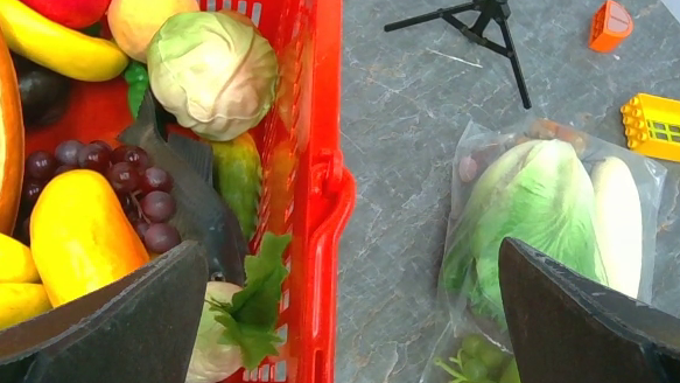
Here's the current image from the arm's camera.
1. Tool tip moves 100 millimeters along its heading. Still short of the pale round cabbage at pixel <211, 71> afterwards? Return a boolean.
true
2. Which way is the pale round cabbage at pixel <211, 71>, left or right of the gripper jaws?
I'm going with left.
